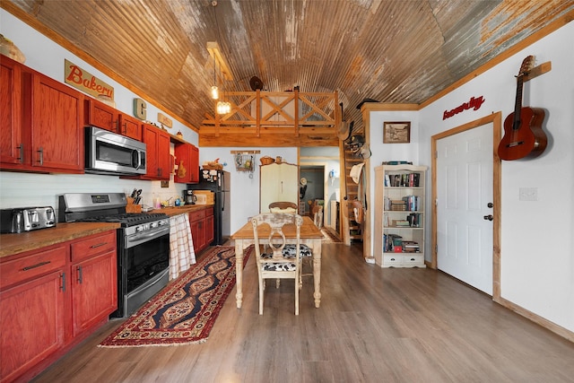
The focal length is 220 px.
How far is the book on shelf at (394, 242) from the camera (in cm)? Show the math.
Endpoints: (383, 243), (402, 243)
Actual size ≈ 31.8 cm
Size in the image = 402 - 383 = 19 px
Depth = focal length × actual size / size in the image = 220 × 31.8 / 19 = 368.2 cm
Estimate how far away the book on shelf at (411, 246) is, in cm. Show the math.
Endpoints: (402, 246), (419, 247)
Actual size ≈ 28.7 cm
Size in the image = √((419 - 402)² + (247 - 246)²) = 17 px
Depth = focal length × actual size / size in the image = 220 × 28.7 / 17 = 371.4 cm
